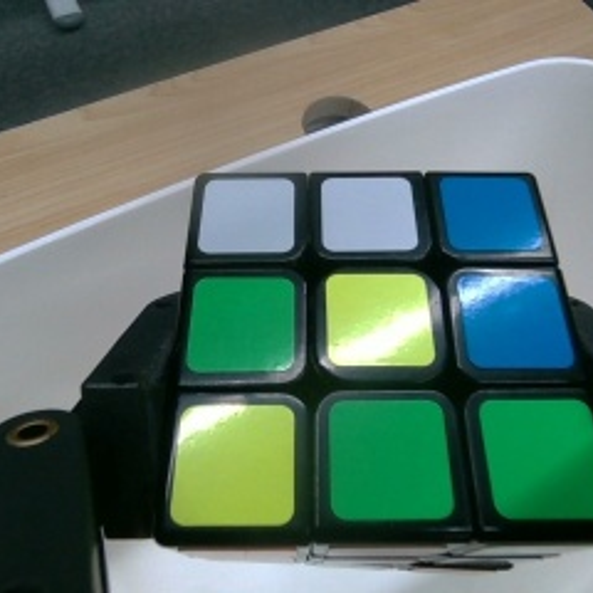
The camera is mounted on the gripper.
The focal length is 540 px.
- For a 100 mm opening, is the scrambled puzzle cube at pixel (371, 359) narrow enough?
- yes
